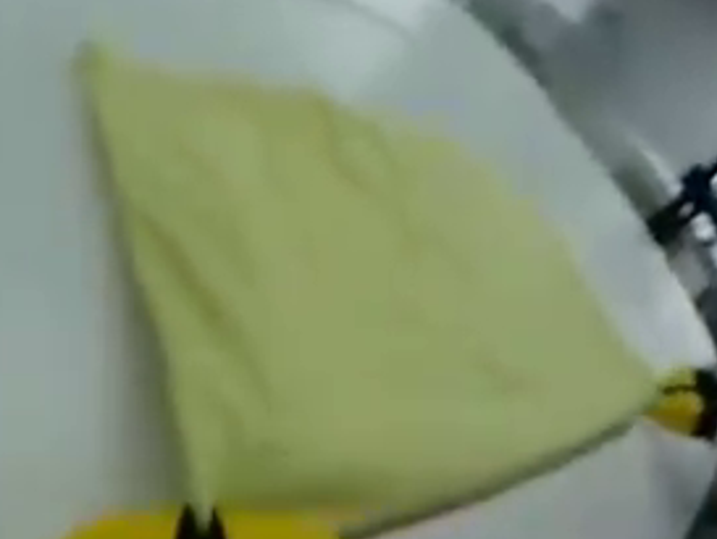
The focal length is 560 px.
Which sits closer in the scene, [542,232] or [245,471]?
[245,471]

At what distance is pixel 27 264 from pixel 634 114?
539.0 cm

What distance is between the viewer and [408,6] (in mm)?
741

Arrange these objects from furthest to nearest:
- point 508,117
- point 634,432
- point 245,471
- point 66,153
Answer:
point 508,117
point 634,432
point 66,153
point 245,471

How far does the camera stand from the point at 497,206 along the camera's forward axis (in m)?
0.356

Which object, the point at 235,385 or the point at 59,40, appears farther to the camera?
the point at 59,40

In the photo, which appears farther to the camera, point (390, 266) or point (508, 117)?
point (508, 117)

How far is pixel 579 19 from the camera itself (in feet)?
13.983

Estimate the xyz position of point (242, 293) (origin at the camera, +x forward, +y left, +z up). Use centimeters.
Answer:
(15.9, 3.3, -0.7)

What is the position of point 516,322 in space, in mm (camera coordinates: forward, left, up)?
(265, -78, -25)

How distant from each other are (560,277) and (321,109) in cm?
20.3

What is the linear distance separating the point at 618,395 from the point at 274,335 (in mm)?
289

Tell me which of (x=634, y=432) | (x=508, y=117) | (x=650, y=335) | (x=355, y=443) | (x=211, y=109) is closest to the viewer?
(x=355, y=443)

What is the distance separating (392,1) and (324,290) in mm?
638

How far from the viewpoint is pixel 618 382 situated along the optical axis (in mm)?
359

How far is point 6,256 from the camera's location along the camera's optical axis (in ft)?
0.459

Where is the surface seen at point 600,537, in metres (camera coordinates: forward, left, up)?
(0.256, -0.140, -0.137)

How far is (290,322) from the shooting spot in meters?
0.164

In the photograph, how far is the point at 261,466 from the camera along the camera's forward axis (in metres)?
0.130

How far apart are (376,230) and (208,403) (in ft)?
0.378

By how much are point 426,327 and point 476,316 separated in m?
0.039

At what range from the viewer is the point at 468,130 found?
1.651 ft

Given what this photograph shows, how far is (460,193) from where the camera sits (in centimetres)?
32.1
